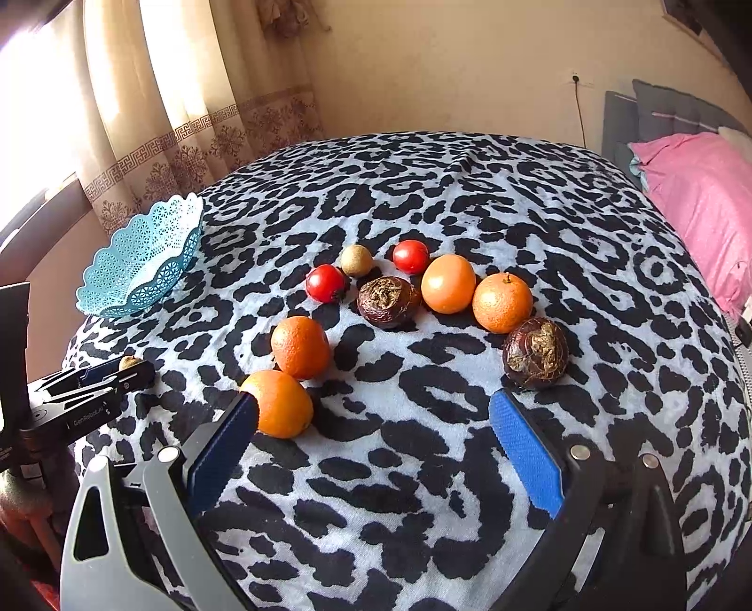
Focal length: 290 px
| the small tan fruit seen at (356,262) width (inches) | 1.0 |
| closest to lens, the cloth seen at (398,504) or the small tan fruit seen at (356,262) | cloth |
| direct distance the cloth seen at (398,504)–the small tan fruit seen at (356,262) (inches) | 6.7 |
